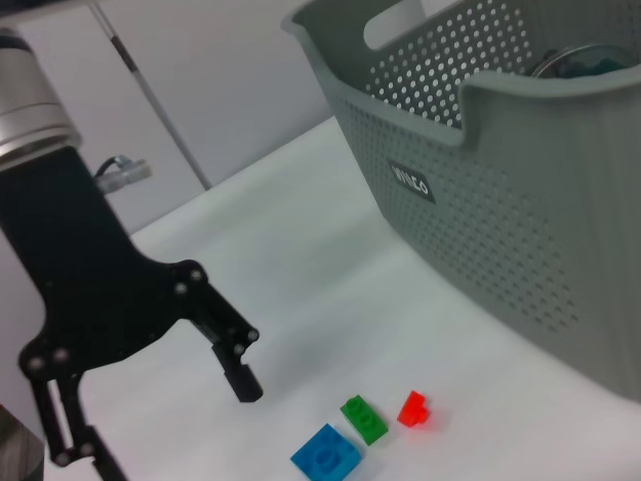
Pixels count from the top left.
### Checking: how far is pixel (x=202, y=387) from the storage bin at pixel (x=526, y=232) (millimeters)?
Around 297 millimeters.

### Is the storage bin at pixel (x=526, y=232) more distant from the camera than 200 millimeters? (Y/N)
Y

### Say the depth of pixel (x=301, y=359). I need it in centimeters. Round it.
The camera is 46 centimeters from pixel (x=301, y=359).

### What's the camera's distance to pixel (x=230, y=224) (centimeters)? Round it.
I'd estimate 70 centimeters.

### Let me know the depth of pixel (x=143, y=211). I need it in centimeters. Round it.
Looks like 78 centimeters.

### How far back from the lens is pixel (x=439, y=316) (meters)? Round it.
Maybe 0.44 meters.

